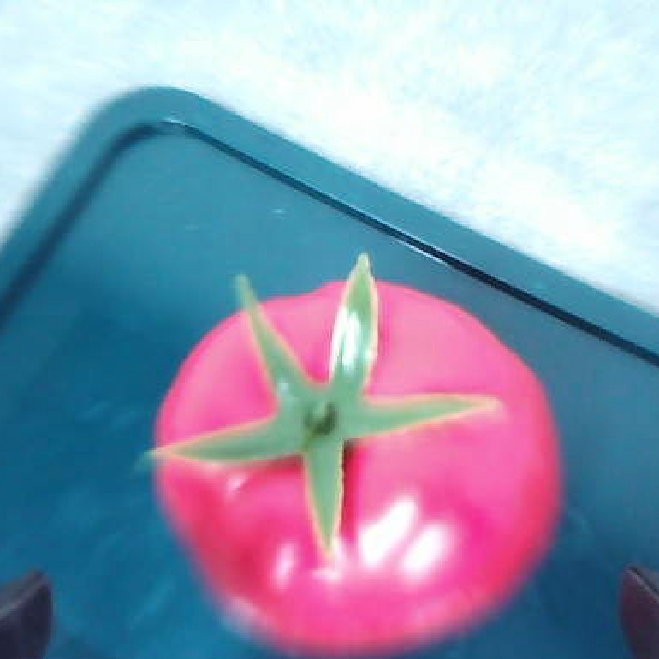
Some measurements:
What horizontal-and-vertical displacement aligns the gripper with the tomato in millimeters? Right by 3 mm, then up by 16 mm.
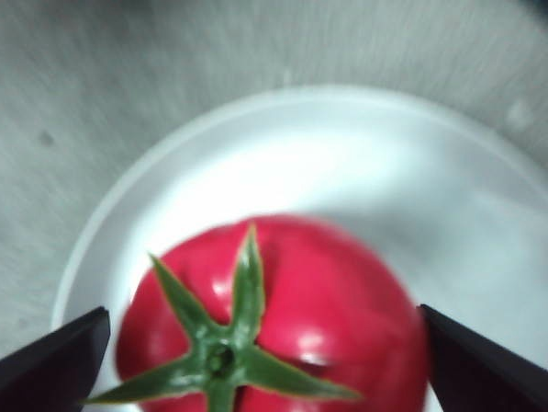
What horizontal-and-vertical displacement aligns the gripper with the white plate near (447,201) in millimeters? Right by 67 mm, then up by 24 mm.
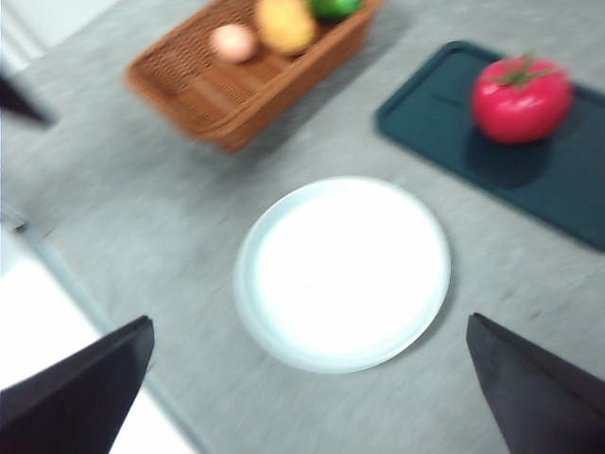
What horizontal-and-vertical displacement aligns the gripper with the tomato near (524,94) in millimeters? Right by 184 mm, then up by 44 mm.
